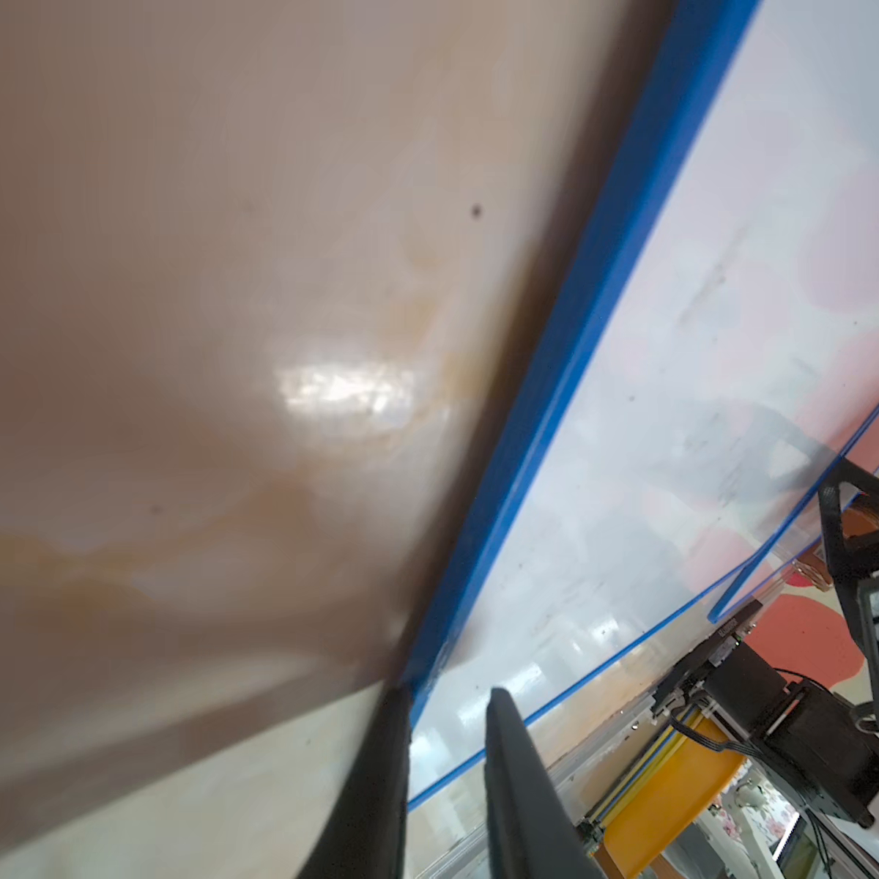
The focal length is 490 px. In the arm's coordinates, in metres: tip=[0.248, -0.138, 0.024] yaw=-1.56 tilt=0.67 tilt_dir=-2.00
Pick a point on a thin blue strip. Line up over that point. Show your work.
Thin blue strip: pixel (702, 34)
Going straight down, the gripper lands at: (425, 665)
Error right in the image ≈ 0.032 m
Error up in the image ≈ 0.096 m
Image right, in the arm's axes = (cos(yaw), sin(yaw)) = (cos(-1.56), sin(-1.56)) = (0.011, -1.000)
Image up, in the arm's axes = (-sin(yaw), cos(yaw)) = (1.000, 0.011)
Move = error right * image right + error up * image up = 0.032 * (0.011, -1.000) + 0.096 * (1.000, 0.011) = (0.096, -0.031) m
Goal = tip + move = (0.248, -0.138) + (0.096, -0.031) = (0.344, -0.169) m
Length of the move = sqrt(0.096^2 + (-0.031)^2) = 0.101 m
Lined up before the move (within 0.02 m)? 0.101 >= 0.02, so no
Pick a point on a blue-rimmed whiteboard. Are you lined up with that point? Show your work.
Blue-rimmed whiteboard: pixel (838, 160)
Going straight down, the gripper lands at: (425, 665)
Error right in the image ≈ 0.073 m
Error up in the image ≈ 0.079 m
Image right, in the arm's axes = (cos(yaw), sin(yaw)) = (cos(-1.56), sin(-1.56)) = (0.011, -1.000)
Image up, in the arm's axes = (-sin(yaw), cos(yaw)) = (1.000, 0.011)
Move = error right * image right + error up * image up = 0.073 * (0.011, -1.000) + 0.079 * (1.000, 0.011) = (0.080, -0.072) m
Goal = tip + move = (0.248, -0.138) + (0.080, -0.072) = (0.328, -0.210) m
Length of the move = sqrt(0.080^2 + (-0.072)^2) = 0.108 m
Lined up (within 0.02 m)? 0.108 >= 0.02, so no
